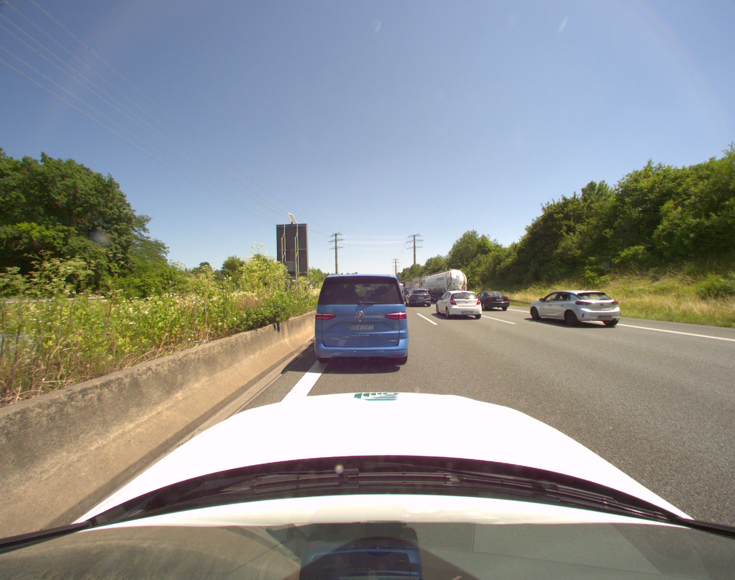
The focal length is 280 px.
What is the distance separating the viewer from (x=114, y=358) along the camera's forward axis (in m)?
2.60

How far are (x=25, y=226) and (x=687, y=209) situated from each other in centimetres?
6541

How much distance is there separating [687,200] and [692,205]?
1.45 meters

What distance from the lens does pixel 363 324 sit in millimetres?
5121

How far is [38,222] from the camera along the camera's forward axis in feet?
108

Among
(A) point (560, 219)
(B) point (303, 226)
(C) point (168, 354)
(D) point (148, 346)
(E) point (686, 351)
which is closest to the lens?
(C) point (168, 354)

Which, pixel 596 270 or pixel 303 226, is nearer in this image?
pixel 303 226

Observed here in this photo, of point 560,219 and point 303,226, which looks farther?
point 560,219

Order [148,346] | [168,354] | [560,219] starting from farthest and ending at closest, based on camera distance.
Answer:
[560,219]
[148,346]
[168,354]

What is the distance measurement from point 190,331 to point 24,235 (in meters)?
46.3

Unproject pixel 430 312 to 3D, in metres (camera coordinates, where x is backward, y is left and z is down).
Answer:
(-18.92, -3.95, 1.63)

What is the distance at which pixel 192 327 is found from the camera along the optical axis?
4.09m

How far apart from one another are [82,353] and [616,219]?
3715 cm

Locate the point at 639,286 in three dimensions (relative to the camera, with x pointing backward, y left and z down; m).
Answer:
(-19.37, -18.78, -0.12)

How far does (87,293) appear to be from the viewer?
272 centimetres

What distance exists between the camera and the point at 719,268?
649 inches

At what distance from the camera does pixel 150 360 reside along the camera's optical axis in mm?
3098

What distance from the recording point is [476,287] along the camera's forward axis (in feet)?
179

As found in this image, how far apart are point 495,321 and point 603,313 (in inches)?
156

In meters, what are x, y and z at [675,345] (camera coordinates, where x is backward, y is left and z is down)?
(-7.07, -7.77, 1.44)

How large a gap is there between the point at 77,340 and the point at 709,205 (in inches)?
1266

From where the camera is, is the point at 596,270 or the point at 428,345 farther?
the point at 596,270

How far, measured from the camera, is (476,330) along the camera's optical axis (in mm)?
10316
